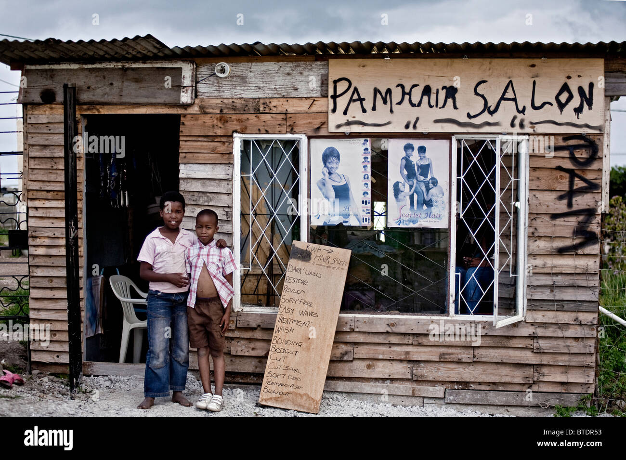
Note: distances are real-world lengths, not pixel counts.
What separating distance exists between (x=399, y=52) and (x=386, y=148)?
3.16ft

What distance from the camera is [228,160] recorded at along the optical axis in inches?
203

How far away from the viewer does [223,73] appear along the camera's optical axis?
518 cm

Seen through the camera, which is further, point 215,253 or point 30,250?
point 30,250

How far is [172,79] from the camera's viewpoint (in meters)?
5.21

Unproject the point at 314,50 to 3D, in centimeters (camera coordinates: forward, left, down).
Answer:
(493, -1, -180)

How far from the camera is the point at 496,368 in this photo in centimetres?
503

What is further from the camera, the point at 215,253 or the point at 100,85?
the point at 100,85

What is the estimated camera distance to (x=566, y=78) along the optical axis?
492cm

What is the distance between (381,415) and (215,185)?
2.88 m

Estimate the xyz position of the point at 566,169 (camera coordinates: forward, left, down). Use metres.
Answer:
(4.95, -2.56, -0.61)

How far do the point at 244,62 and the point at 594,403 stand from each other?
507cm

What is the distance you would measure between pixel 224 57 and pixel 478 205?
10.2 feet

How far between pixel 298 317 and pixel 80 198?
2733 millimetres

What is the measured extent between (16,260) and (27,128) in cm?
766

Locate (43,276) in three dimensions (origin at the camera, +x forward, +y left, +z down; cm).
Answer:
(542, 298, 52)

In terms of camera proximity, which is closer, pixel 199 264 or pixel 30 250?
pixel 199 264

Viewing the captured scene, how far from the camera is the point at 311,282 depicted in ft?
16.3

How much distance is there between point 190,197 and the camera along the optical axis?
5.19 metres

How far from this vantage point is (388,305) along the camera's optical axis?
17.2 ft

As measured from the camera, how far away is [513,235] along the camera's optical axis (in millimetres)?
5129
